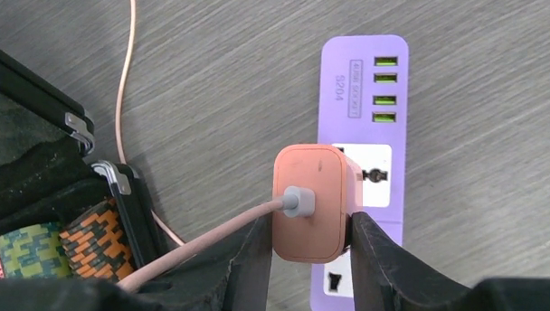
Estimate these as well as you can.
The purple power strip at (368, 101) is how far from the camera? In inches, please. 8.3 inches
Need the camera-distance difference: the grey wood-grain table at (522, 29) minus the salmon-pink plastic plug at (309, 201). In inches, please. 3.3 inches
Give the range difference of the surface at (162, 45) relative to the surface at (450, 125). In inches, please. 2.6 inches
